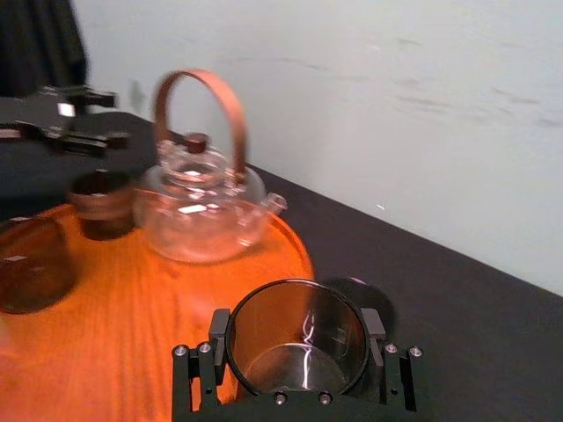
Need the closer of point x=52, y=223 and point x=123, y=174 to the camera.
Answer: point x=52, y=223
Need the closer of point x=226, y=93 and point x=431, y=91 to the camera.
Answer: point x=226, y=93
Need the closer of point x=427, y=84 and point x=274, y=30 to the camera.
Answer: point x=427, y=84
I'm wondering how far point x=427, y=84 is from point x=123, y=174.
Answer: around 367 millimetres
how far away is point x=399, y=164 from the camera in this shot
Answer: around 440 millimetres
